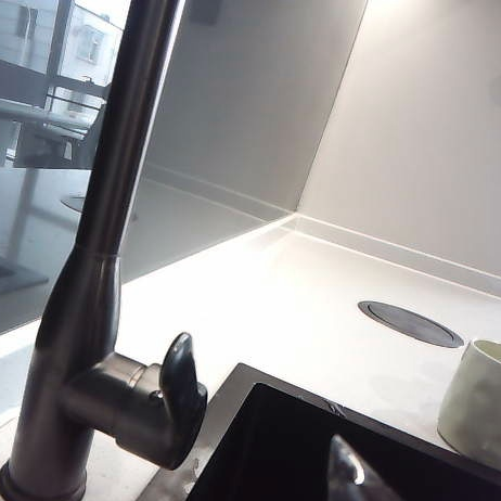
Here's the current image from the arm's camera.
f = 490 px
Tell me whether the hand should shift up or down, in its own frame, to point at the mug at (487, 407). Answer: Down
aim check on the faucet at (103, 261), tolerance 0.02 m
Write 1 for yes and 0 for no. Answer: 0
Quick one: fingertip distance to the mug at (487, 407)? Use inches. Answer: About 17.4 in
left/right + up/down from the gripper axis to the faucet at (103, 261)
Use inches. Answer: 1.2 in left, then 1.4 in down
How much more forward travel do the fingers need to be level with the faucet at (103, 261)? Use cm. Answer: About 14.3 cm
